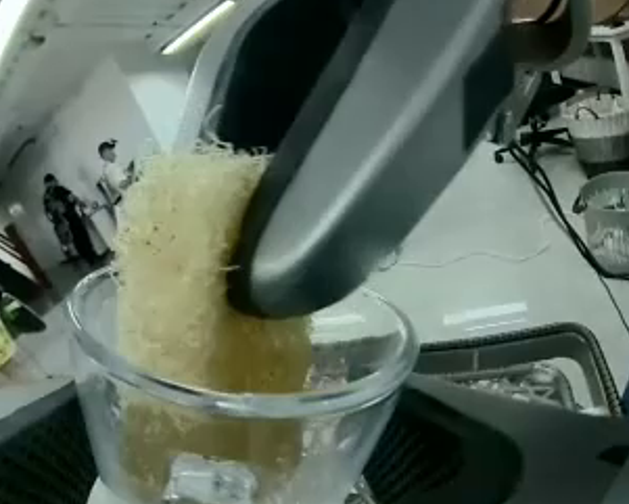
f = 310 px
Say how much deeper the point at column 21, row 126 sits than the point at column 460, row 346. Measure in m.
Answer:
around 2.72 metres
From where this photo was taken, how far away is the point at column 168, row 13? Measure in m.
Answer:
around 3.05 metres
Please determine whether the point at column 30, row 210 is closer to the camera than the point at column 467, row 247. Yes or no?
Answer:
no
